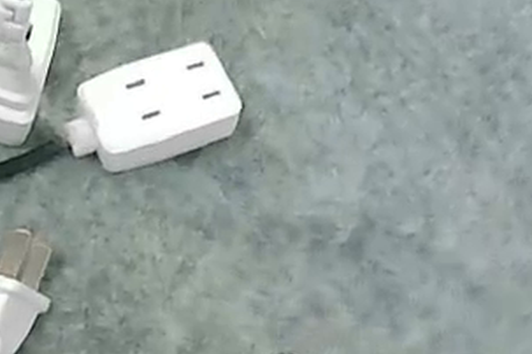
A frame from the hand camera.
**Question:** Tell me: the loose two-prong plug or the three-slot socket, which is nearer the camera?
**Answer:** loose two-prong plug

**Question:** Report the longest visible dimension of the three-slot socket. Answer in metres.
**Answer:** 0.050

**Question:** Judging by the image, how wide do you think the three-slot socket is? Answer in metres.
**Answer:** 0.033

